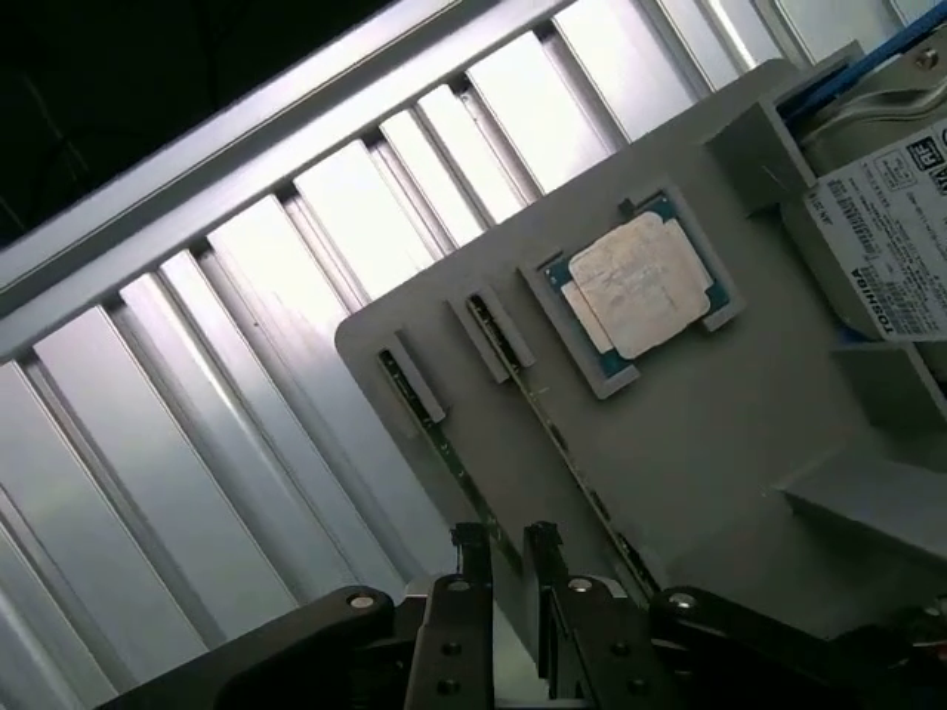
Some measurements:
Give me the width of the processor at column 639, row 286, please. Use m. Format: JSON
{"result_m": 0.052}
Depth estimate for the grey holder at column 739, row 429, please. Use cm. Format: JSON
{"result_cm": 22.2}
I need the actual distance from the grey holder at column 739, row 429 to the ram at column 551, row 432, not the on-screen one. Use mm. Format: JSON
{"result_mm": 73}
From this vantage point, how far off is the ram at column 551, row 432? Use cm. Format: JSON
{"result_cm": 21.4}
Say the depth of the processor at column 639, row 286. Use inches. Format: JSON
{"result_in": 8.1}
